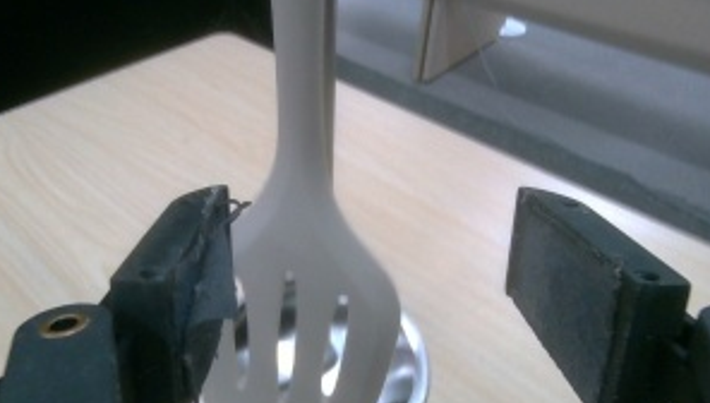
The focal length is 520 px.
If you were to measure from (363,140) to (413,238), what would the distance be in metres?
0.14

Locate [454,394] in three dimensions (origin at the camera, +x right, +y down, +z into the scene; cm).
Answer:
(6.2, 12.1, 33.5)

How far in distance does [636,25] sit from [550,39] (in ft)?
3.06

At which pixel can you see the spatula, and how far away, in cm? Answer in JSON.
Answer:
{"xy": [303, 329], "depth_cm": 18.5}

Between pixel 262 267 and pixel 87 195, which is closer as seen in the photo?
pixel 262 267

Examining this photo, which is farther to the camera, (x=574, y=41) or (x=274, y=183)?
(x=574, y=41)

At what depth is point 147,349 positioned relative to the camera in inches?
2.75

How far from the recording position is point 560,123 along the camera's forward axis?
6.133 feet

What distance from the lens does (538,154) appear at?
5.668 ft

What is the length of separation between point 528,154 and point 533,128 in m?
0.16

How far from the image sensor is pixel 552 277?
0.300 ft

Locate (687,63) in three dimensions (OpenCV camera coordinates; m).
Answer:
(0.902, -0.378, 1.460)

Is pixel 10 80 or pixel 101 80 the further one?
pixel 10 80

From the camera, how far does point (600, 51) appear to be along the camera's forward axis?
231.5 cm

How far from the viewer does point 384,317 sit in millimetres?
176

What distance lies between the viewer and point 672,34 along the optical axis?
1.44 metres

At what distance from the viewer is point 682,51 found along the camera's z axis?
1451 mm

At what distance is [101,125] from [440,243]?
14.46 inches
